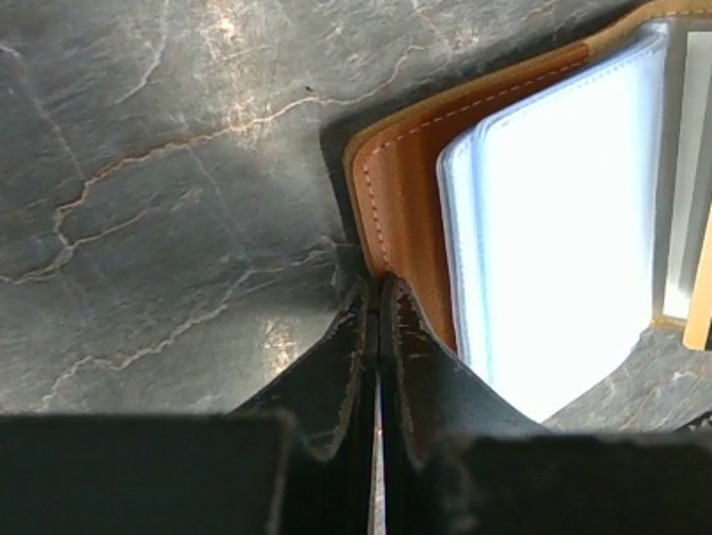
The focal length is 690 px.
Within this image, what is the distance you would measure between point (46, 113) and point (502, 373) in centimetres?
11.3

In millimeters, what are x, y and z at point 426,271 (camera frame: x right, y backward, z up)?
(15, -148, -1)

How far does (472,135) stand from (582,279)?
0.057 meters

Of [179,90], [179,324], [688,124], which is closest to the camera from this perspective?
[179,90]

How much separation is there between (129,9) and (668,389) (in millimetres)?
218

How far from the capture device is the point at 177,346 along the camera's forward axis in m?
0.137

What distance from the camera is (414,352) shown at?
0.339ft

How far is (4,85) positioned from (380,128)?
63mm

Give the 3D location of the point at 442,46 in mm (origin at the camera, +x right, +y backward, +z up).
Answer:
(17, -132, 43)

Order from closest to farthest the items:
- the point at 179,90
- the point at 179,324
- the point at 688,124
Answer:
the point at 179,90
the point at 179,324
the point at 688,124

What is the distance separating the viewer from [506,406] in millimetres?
82

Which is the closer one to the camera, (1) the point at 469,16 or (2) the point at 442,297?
(1) the point at 469,16

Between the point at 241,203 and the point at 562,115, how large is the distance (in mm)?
67

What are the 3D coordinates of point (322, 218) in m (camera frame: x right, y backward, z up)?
(-0.007, -0.138, 0.010)

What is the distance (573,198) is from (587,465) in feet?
0.414

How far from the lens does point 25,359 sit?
12.3cm

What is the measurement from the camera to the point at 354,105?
0.129 metres

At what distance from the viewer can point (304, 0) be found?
0.115 meters

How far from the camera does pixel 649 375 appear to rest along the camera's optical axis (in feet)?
0.759

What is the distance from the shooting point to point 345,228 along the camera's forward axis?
142mm

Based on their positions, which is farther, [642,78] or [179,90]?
[642,78]

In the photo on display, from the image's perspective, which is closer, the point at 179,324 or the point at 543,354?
the point at 179,324

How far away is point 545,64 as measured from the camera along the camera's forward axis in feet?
0.463
